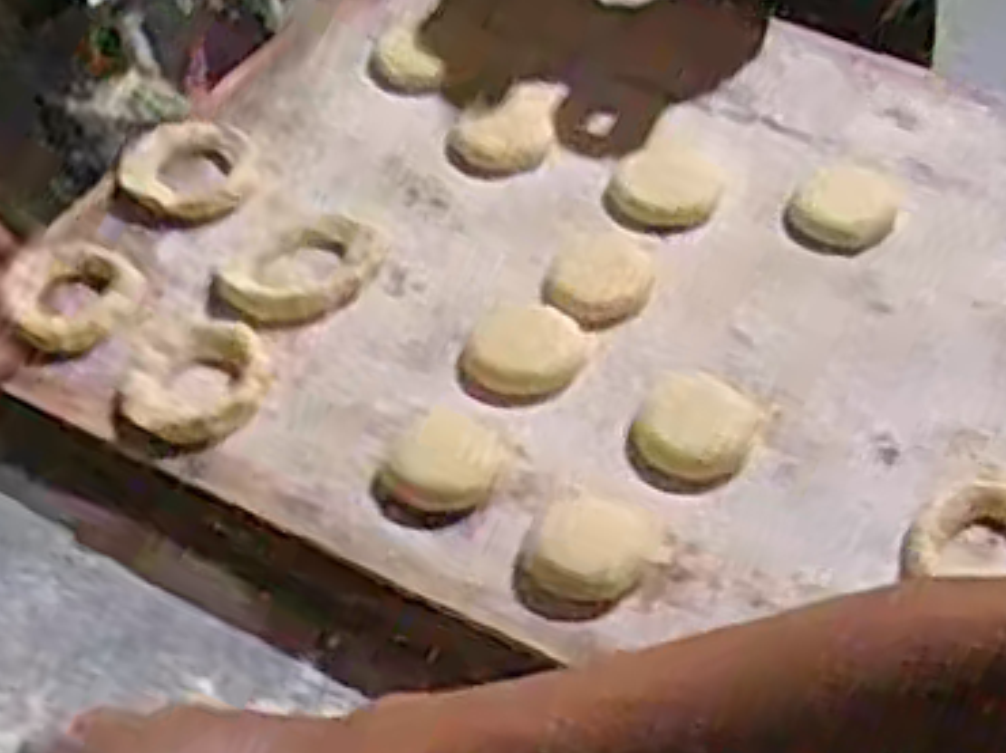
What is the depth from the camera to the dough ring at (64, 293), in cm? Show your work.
Edge pixels: (0, 292), (146, 292)
Actual size across the line of sight ≈ 6.8 cm
Size in the image = 146 − 0 = 146 px
Focal length ≈ 1530 px
Distance = focal length × actual size / size in the image = 1530 × 6.8 / 146 = 71.3 cm
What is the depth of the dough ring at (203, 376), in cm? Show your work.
Edge pixels: (119, 384), (269, 384)
Actual size across the line of sight ≈ 6.8 cm
Size in the image = 269 − 119 = 150 px
Distance = focal length × actual size / size in the image = 1530 × 6.8 / 150 = 69.4 cm
